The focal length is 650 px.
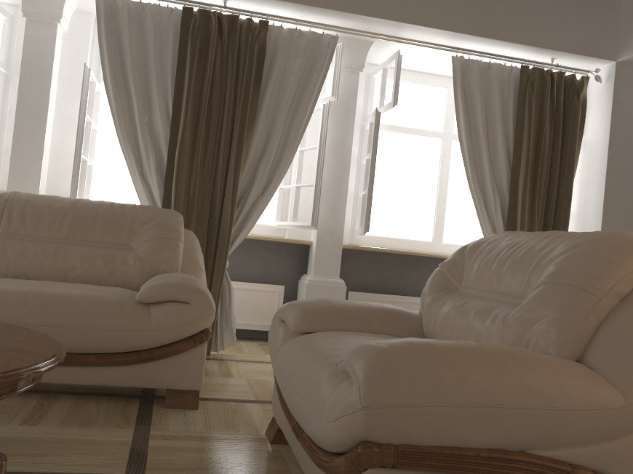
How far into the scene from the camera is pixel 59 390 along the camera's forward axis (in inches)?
115

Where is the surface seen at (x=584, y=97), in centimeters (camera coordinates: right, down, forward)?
(196, -102, 470)

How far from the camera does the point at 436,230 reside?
542 centimetres

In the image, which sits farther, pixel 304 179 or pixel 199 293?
pixel 304 179

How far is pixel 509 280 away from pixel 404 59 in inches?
134

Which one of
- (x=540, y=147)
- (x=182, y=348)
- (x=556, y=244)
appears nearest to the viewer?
(x=556, y=244)

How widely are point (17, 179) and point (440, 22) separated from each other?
3011 mm

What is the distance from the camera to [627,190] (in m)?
4.65

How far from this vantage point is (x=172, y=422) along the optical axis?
8.58 ft

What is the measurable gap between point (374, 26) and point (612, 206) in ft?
6.96

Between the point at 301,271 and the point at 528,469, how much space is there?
3.66 meters

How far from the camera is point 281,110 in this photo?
4257 millimetres

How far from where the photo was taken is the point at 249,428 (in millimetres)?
2632

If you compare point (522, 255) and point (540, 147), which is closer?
point (522, 255)

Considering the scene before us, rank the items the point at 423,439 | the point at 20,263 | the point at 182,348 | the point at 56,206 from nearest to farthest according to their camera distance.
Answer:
1. the point at 423,439
2. the point at 182,348
3. the point at 20,263
4. the point at 56,206

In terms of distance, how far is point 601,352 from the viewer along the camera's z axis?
1620mm

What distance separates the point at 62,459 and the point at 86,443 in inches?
6.9

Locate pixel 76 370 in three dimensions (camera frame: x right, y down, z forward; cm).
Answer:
(-102, 56, 274)

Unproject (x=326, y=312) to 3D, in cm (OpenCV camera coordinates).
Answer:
(4, 28, 237)

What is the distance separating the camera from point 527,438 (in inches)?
57.5

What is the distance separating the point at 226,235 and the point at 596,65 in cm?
299

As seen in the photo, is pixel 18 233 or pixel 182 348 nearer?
pixel 182 348

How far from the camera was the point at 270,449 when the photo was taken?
2.39 metres
